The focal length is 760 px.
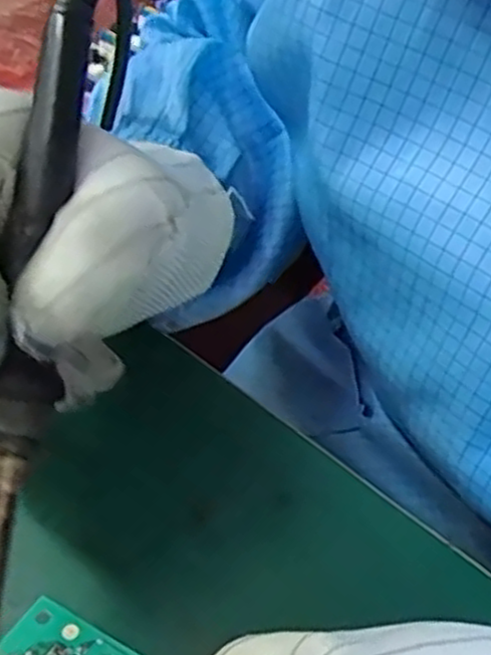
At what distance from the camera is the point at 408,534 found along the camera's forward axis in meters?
0.240

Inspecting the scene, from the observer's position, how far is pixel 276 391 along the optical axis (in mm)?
430

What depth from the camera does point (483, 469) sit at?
220 millimetres

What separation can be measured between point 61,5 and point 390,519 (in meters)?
0.180

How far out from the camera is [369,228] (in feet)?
0.736

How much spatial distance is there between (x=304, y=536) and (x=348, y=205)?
105mm

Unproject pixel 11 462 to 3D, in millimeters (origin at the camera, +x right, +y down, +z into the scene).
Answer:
(-55, 32, 177)

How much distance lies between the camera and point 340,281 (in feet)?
0.829

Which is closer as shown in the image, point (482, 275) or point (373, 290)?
point (482, 275)

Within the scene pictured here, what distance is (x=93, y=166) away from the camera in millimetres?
197

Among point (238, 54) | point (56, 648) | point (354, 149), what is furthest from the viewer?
point (238, 54)

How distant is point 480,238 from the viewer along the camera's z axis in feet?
0.670

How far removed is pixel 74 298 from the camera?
173 millimetres

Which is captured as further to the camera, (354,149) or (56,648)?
(354,149)

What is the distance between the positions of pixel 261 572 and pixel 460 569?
61 millimetres

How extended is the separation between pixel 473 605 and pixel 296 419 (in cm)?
18.6

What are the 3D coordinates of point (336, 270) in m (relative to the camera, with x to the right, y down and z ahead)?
(0.030, -0.019, 0.252)

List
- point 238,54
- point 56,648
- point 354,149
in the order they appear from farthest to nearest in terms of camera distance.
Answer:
point 238,54 → point 354,149 → point 56,648

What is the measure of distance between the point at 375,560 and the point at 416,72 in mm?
146

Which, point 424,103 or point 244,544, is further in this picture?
point 244,544

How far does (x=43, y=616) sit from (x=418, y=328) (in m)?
0.133

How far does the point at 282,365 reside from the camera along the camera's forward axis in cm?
43.5

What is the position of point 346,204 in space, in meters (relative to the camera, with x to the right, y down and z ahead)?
(0.030, -0.037, 0.226)
